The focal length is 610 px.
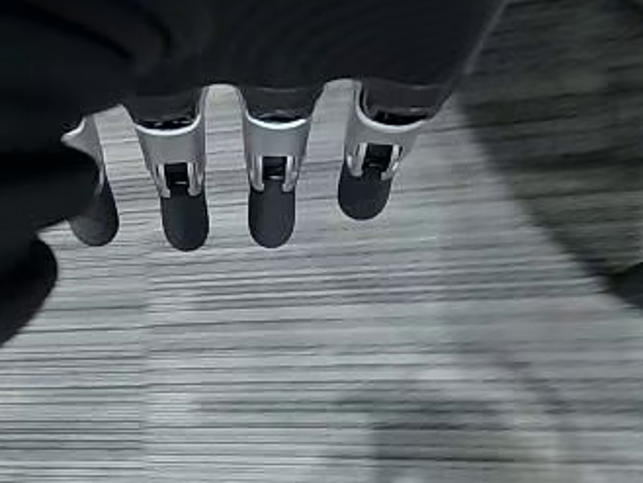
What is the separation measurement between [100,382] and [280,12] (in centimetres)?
79.0

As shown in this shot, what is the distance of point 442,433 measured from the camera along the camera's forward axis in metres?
0.71

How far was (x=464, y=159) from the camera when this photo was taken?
0.72 m

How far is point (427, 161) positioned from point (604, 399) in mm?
310

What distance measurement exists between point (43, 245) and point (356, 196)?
129 mm

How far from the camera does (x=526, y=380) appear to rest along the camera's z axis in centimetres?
70.2

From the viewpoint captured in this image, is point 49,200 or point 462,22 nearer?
point 49,200

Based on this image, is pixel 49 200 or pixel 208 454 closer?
pixel 49 200

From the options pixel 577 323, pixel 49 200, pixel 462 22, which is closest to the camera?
pixel 49 200

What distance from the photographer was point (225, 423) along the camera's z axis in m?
0.76

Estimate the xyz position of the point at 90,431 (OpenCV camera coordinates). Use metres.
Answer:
(-0.305, 0.252, 0.784)

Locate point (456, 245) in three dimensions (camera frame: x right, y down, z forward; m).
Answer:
(0.148, 0.005, 0.719)

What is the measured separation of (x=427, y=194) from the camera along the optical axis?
2.383 ft

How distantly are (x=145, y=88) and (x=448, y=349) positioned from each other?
65.4 centimetres

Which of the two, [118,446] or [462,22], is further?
[118,446]

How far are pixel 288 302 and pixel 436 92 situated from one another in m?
0.64

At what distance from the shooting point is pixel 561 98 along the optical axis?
2.320 ft

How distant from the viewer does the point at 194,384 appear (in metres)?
0.76

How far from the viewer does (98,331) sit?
2.584 ft

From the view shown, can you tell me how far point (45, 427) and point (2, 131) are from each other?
2.802ft

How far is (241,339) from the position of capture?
0.76 meters

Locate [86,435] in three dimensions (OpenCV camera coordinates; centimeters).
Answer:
(-31.1, 25.8, 78.5)

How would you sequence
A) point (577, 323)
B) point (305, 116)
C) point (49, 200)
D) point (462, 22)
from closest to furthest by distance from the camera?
1. point (49, 200)
2. point (462, 22)
3. point (305, 116)
4. point (577, 323)
